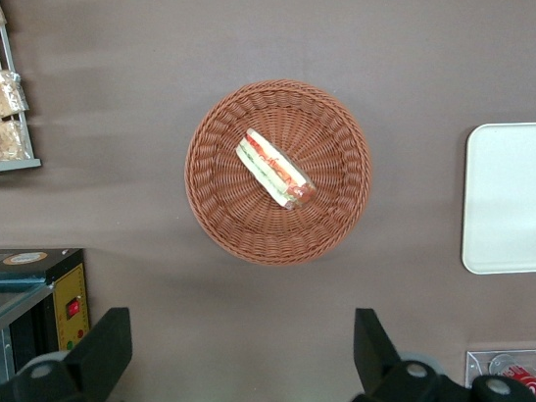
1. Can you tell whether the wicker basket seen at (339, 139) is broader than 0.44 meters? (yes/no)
no
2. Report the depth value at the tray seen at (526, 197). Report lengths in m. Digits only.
0.633
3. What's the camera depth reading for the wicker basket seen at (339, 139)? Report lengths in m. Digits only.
0.585
